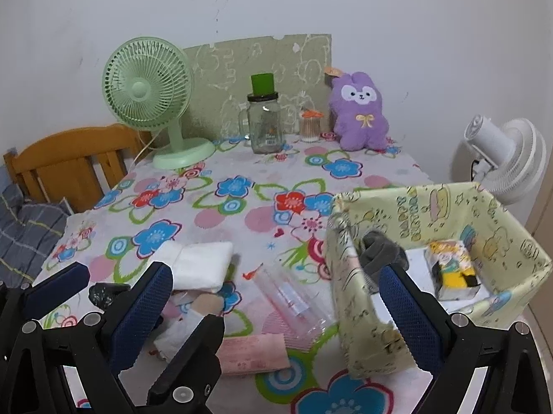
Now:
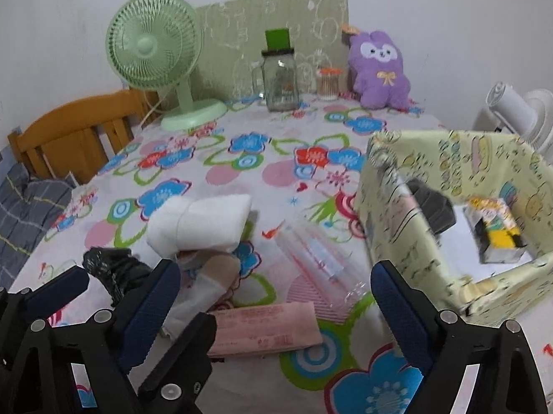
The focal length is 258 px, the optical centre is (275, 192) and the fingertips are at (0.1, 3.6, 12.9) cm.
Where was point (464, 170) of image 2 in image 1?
[422, 219]
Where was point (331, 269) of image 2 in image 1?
[298, 308]
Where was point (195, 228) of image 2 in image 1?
[186, 273]
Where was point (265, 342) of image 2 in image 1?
[243, 365]
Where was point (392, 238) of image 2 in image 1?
[342, 287]
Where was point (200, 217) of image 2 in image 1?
[190, 263]
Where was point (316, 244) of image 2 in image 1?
[287, 286]
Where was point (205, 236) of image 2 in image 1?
[194, 280]
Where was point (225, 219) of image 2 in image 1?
[210, 265]
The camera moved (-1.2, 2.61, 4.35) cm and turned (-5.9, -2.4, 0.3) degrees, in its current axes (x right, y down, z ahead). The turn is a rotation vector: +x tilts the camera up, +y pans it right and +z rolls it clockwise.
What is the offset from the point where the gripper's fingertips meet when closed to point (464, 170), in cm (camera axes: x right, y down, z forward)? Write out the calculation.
In image 1: (422, 219)
Lens distortion: too large to triangulate
Depth ≈ 20.5 cm
Right of the camera ≈ 18.8 cm
Down from the camera ≈ -2.2 cm
From the fingertips = (right, down, depth) - fingertips = (18.8, -2.2, 20.5) - (0.1, 3.6, 12.9) = (18.7, -5.8, 7.6) cm
Between the fingers? no
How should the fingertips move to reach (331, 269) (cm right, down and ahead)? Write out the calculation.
In image 1: (298, 308)
Lens distortion: small
Without the rotation = (298, 308) rotated by (5.9, 2.4, -0.3) degrees = (308, 278)
Shift in x = 308 - 331 = -23 px
Pixels from centre = 308 - 275 = 33 px
Depth = (focal length · move right - pixels from centre · move ahead) / shift = (258 · (-1.2) - 33 · 4.35) / (-23) = (-309.6 - 143.55) / (-23) = -453.15 / (-23) = 19.7 cm
Right of the camera ≈ 4.5 cm
Down from the camera ≈ 6.2 cm
From the fingertips = (right, down, depth) - fingertips = (4.5, 6.2, 19.7) - (0.1, 3.6, 12.9) = (4.4, 2.6, 6.8) cm
Between the fingers? no
